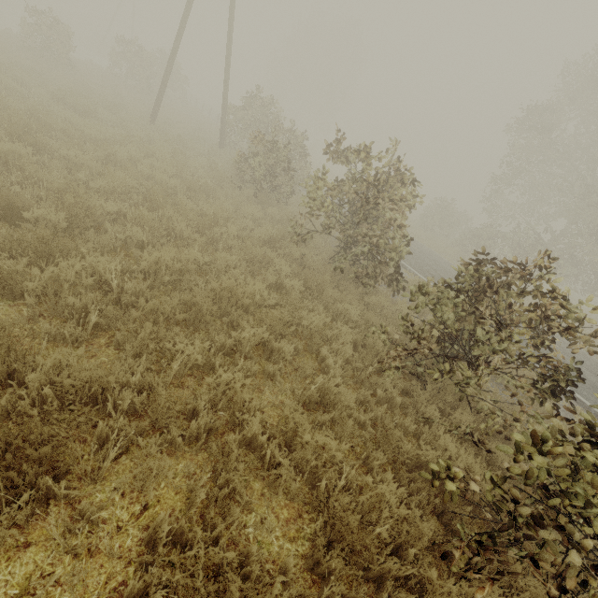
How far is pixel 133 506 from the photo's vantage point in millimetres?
2514

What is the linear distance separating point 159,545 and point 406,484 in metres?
2.74

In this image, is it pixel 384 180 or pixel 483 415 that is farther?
pixel 384 180

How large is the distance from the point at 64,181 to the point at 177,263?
2584mm

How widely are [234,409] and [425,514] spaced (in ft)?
8.04

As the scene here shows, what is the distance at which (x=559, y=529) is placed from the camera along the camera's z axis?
2.47 meters

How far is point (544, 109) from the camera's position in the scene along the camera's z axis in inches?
774

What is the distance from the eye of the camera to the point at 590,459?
231cm

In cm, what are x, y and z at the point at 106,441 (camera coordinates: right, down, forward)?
(-175, 130, 273)

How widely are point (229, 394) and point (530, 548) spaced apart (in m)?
3.20

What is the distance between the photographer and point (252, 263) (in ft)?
23.1

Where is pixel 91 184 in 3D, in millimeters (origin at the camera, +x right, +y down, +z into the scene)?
(-4302, -2369, 6188)

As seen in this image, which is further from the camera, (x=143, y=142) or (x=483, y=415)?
(x=143, y=142)

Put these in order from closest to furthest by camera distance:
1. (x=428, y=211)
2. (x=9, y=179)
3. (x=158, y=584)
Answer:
(x=158, y=584) < (x=9, y=179) < (x=428, y=211)

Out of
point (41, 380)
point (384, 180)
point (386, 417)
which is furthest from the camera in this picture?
point (384, 180)

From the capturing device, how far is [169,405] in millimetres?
3102

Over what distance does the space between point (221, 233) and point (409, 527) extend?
6871mm

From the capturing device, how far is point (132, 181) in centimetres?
706

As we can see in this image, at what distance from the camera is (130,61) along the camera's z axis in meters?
20.6

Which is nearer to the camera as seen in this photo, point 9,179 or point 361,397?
point 361,397

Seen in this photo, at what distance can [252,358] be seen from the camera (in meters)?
4.46
